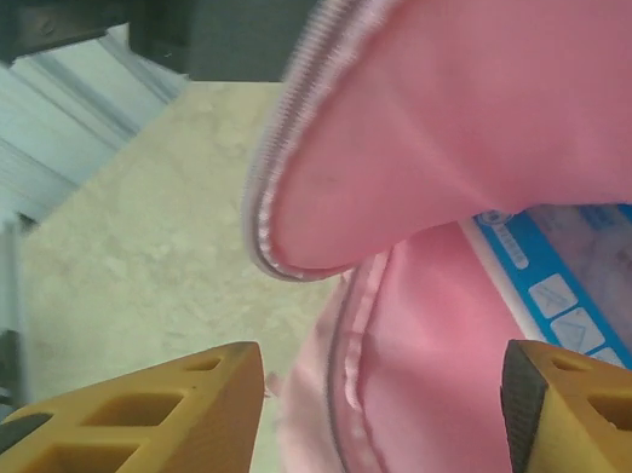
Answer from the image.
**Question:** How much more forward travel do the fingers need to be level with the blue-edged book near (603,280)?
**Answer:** 4 inches

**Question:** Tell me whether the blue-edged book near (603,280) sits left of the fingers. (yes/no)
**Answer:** no

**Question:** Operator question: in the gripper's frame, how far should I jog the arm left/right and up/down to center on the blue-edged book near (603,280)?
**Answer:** 4 inches to the right; 2 inches down

